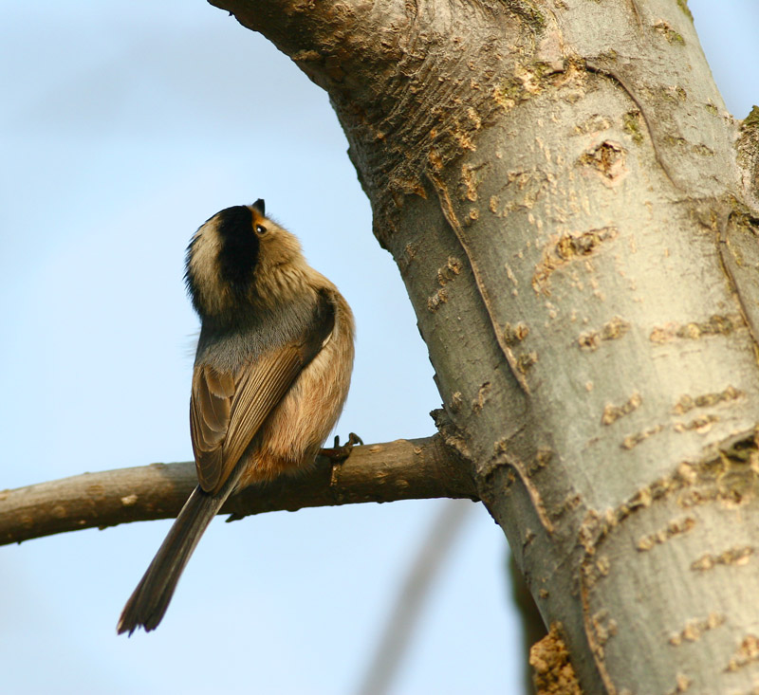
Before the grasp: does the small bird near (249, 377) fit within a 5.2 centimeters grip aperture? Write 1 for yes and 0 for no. 1
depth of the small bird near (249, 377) 27.7 centimeters
